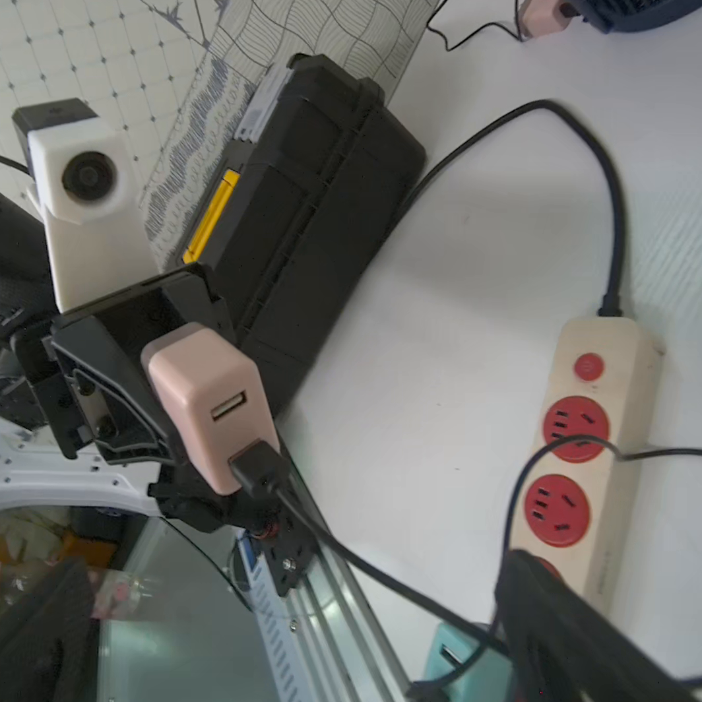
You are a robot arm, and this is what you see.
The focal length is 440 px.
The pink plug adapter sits 5.9 centimetres from the gripper's fingertips.
